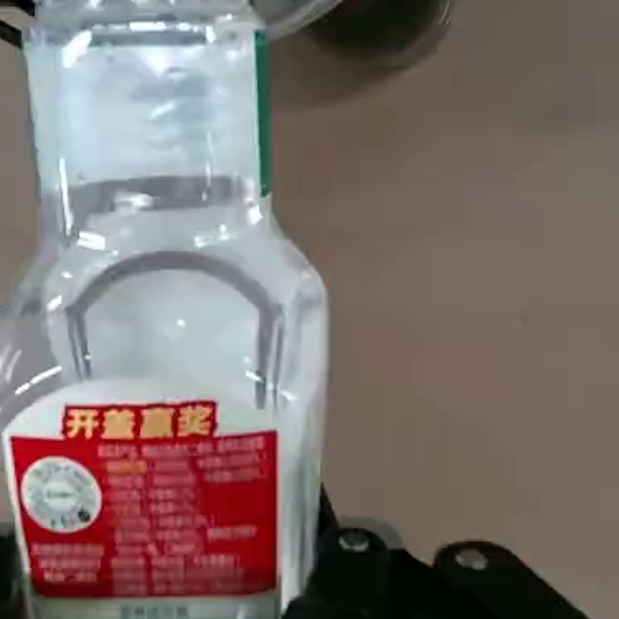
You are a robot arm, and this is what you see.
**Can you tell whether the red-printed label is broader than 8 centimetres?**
no

